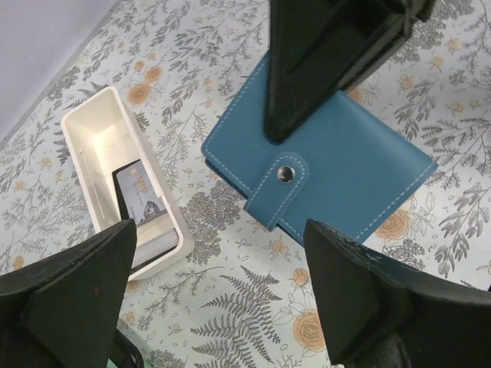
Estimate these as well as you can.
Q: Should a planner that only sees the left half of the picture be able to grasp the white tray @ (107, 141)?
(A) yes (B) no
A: A
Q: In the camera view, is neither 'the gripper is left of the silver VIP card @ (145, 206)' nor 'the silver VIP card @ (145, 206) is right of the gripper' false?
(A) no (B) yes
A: A
